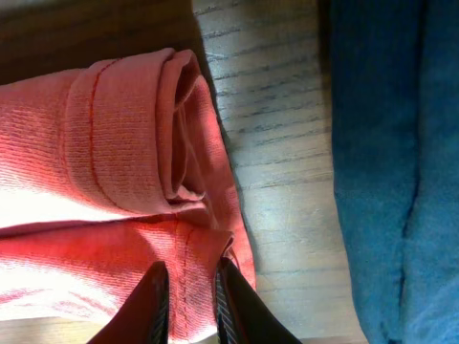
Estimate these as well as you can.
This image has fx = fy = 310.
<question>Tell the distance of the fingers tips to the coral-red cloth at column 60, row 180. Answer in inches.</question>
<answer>~2.1 in.</answer>
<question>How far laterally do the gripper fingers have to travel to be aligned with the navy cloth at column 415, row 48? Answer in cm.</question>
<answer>Right 3.8 cm.</answer>
